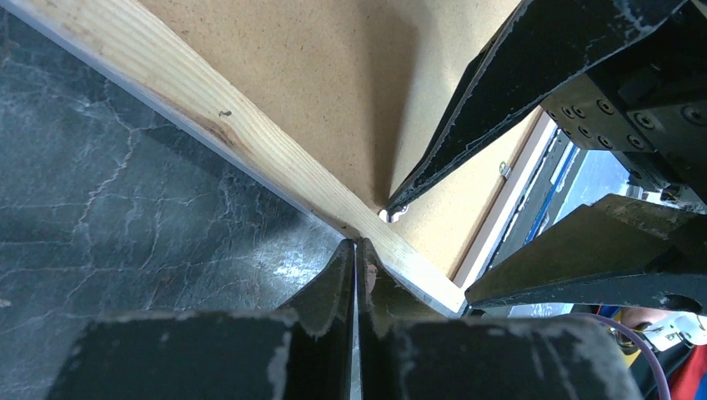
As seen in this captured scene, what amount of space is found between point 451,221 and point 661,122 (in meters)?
0.132

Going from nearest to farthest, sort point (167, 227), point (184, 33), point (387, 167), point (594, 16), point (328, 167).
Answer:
point (594, 16) → point (184, 33) → point (167, 227) → point (328, 167) → point (387, 167)

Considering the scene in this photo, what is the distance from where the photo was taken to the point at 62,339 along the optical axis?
0.326 feet

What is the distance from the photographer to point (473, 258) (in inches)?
9.65

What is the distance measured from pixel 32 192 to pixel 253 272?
0.073 meters

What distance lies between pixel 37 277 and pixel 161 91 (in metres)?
0.059

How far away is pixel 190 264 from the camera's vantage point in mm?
120

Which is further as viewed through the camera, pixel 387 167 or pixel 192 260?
pixel 387 167

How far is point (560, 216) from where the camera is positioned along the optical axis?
1.420 ft

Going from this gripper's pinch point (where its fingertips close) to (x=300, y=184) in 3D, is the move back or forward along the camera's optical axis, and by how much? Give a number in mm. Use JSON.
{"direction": "back", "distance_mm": 32}

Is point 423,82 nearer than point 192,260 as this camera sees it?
No

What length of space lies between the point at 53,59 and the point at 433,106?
0.455 feet

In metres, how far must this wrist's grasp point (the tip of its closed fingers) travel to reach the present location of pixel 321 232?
0.018

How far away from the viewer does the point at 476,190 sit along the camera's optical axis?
232 millimetres

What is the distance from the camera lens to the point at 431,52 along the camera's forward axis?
0.521 ft

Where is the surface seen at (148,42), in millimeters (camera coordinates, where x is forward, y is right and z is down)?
(79, -46, -35)

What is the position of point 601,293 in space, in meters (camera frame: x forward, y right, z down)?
(0.119, 0.081, 0.031)

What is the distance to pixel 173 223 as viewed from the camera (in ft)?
0.366

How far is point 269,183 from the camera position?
0.109 m

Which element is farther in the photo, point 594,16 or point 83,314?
point 83,314

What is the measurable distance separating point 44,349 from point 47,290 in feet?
0.058

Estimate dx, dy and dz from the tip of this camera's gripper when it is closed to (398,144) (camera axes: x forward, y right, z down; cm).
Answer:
(1.2, 2.0, -4.4)

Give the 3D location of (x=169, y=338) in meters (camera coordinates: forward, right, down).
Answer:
(0.032, -0.017, 0.013)

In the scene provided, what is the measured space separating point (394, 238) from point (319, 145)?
62mm

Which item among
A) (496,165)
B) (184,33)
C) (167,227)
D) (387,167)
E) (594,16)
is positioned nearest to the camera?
(594,16)

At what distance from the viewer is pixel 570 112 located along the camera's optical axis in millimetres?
135

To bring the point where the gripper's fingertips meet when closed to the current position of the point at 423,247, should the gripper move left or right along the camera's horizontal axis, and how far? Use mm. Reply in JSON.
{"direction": "right", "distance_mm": 38}
